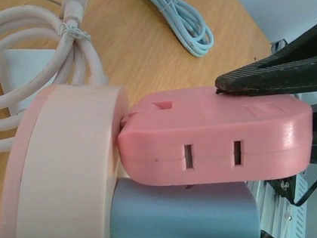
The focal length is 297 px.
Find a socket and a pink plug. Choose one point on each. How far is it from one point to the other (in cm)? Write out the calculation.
Socket: pixel (61, 204), depth ≈ 7.6 cm
Pink plug: pixel (216, 140), depth ≈ 7.8 cm
Offset across the image ≈ 4.4 cm
Depth offset = 7.8 - 7.6 = 0.2 cm
Straight-line distance = √(offset across the image² + depth offset²) = √(4.4² + 0.2²) = 4.4 cm
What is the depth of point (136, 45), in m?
0.37
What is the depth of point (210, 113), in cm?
9.1
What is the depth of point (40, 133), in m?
0.09
